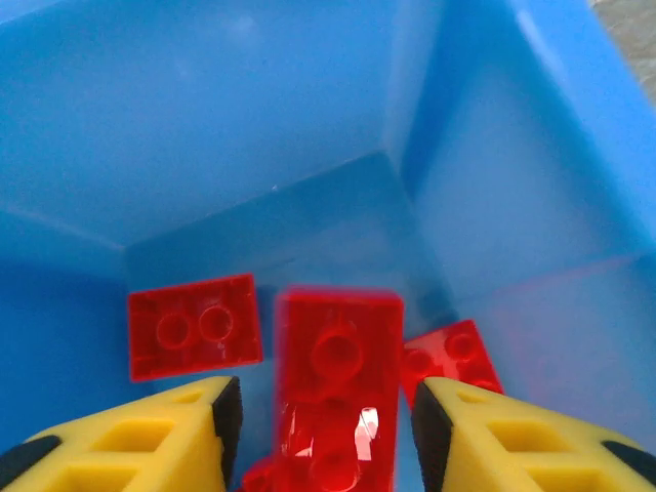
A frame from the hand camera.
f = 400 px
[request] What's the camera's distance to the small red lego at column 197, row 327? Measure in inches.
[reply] 5.7 in
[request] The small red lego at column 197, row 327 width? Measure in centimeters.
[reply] 3.1 cm
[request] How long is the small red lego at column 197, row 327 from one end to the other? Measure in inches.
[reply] 1.9 in
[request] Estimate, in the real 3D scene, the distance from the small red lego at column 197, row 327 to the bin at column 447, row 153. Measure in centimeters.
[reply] 10.2 cm
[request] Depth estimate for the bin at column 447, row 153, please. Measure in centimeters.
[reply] 11.6 cm
